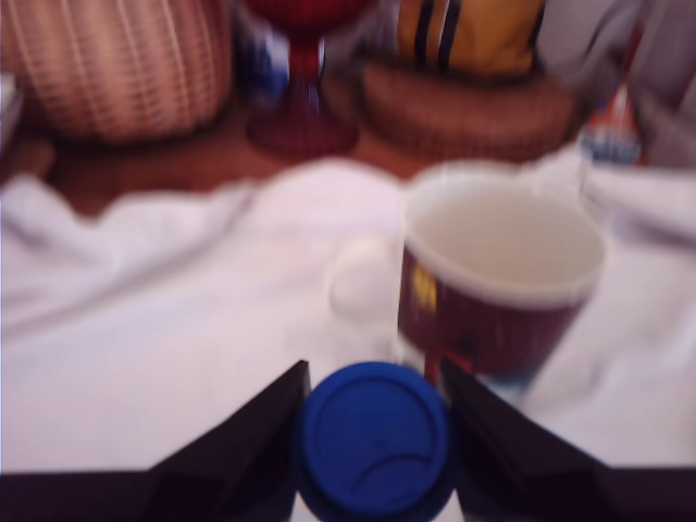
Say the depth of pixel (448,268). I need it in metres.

0.168

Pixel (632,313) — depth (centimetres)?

26.9

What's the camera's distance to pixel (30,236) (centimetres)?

25.7

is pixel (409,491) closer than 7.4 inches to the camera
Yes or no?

yes

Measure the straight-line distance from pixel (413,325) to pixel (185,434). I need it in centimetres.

10.1

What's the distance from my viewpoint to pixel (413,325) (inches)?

7.9

